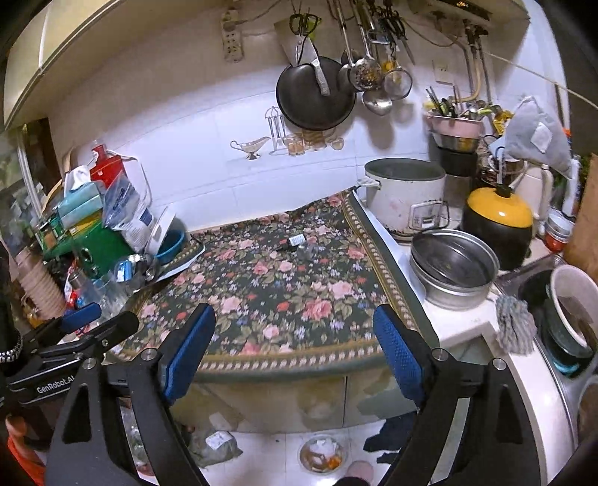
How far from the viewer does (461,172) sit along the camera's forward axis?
1.840ft

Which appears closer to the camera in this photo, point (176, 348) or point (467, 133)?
point (176, 348)

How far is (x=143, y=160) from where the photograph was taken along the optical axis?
2.214 ft

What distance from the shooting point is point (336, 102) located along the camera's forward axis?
1.828 feet

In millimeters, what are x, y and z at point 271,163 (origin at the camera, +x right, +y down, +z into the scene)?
(-68, -274, 719)

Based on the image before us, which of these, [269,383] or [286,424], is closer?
[269,383]

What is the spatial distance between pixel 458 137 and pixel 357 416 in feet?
3.266

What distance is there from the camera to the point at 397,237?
577 mm

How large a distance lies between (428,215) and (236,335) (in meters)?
0.552

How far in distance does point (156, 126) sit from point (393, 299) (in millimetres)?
884

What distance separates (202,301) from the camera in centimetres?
54.2

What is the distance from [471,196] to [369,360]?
1.730 feet

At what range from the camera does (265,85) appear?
22.67 inches

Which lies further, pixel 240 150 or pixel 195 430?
pixel 195 430

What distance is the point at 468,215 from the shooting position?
1.602 feet

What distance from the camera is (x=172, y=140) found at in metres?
0.649

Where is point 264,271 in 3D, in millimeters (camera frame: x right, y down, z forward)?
(-72, 64, 603)

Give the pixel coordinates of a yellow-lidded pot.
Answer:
(499, 224)

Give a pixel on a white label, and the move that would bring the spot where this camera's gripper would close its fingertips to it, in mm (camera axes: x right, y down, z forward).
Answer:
[293,241], offset (5, -53, 511)

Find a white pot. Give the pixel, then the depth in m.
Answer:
(406,194), 0.509 m

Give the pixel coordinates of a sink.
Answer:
(528,278)

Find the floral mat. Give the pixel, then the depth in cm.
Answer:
[277,292], 53.0 cm

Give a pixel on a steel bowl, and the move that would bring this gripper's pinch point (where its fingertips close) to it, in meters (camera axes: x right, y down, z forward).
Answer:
(454, 267), offset (0.371, 0.010, 0.299)
